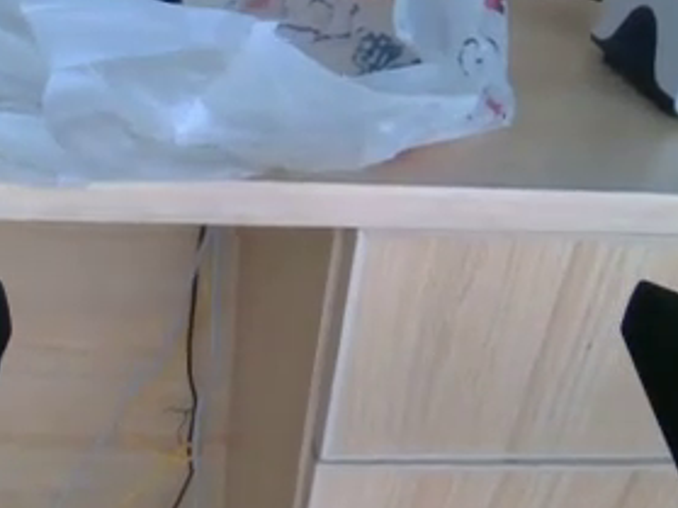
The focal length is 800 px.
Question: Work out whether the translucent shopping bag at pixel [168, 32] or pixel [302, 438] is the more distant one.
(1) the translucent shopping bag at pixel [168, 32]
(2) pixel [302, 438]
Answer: 2

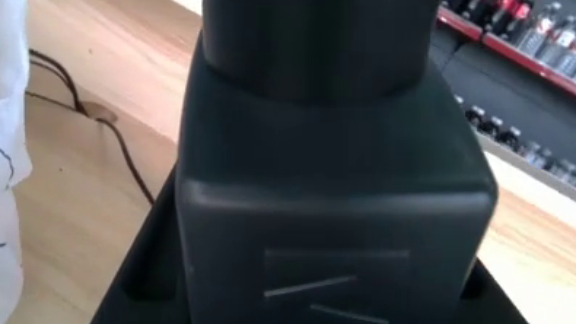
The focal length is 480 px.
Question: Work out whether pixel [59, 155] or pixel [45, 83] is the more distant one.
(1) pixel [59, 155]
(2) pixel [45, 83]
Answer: 2

